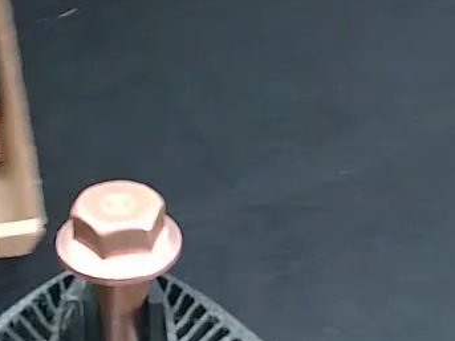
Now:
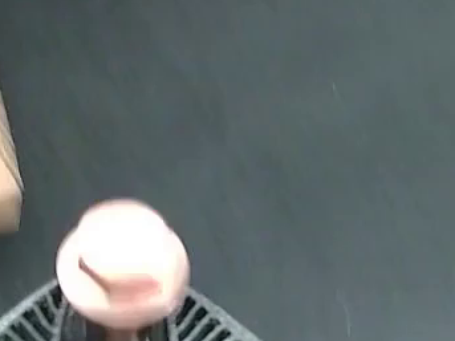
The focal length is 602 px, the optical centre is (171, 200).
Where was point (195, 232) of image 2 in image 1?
hidden
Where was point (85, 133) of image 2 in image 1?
hidden
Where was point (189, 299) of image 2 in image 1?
on the gripper
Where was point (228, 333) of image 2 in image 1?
on the gripper
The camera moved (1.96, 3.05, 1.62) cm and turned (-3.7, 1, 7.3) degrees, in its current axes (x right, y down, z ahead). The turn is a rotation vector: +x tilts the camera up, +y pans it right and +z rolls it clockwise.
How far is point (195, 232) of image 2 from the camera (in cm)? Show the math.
Match in image 1: hidden, so can't triangulate
Depth: about 29.3 cm
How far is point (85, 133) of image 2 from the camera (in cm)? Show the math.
Match in image 1: hidden, so can't triangulate
Depth: about 28.7 cm
